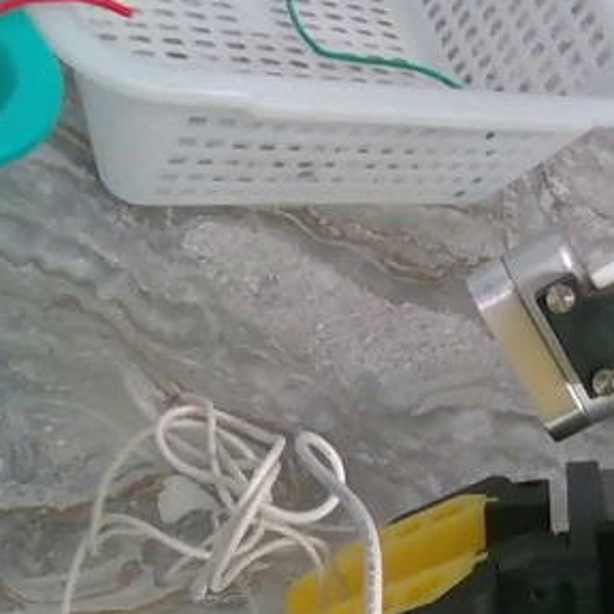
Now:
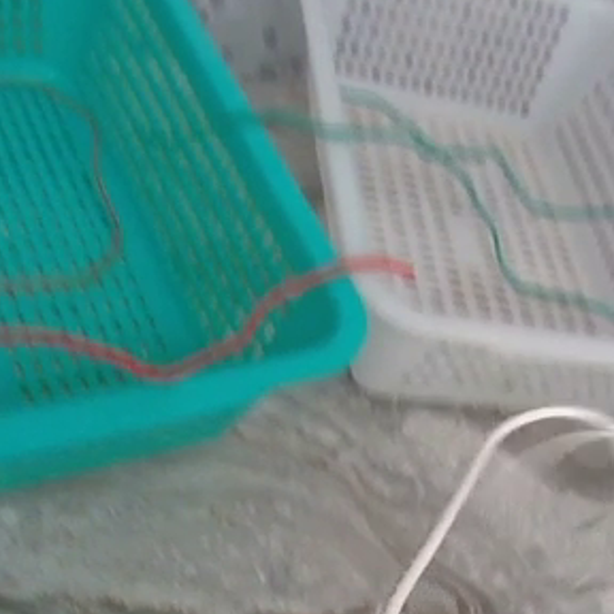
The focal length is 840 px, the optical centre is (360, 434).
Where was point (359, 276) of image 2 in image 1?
[37, 12]
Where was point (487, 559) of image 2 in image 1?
[305, 397]
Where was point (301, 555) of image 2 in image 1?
[53, 425]
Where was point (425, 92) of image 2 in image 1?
out of view
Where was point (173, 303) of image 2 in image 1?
out of view
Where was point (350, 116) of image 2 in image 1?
out of view
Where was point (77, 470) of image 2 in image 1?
out of view
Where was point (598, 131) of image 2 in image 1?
out of view
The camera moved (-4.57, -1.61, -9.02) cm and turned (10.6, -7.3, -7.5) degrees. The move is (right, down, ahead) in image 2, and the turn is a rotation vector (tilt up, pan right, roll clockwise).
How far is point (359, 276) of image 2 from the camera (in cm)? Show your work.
Same point in image 1: (37, 12)
Lens distortion: small
Without the rotation = (37, 12) rotated by (-10.6, 7.3, 7.5) degrees = (214, 175)
Parallax in x = 214 - 359 = -145 px
Pixels from centre = 214 - 360 = -146 px
Depth = (focal length * move right - pixels from centre * move ahead) / parallax = (840 * (-4.57) - (-146) * (-9.02)) / (-145) = (-3838.8 - 1316.92) / (-145) = -5155.72 / (-145) = 35.6 cm
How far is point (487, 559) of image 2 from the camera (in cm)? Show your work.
Same point in image 1: (305, 397)
Lens distortion: small
Without the rotation = (305, 397) rotated by (-10.6, 7.3, 7.5) degrees = (407, 553)
Parallax in x = 407 - 487 = -80 px
Pixels from centre = 407 - 360 = 47 px
Depth = (focal length * move right - pixels from centre * move ahead) / parallax = (840 * (-4.57) - 47 * (-9.02)) / (-80) = (-3838.8 - (-423.94)) / (-80) = -3414.86 / (-80) = 42.7 cm
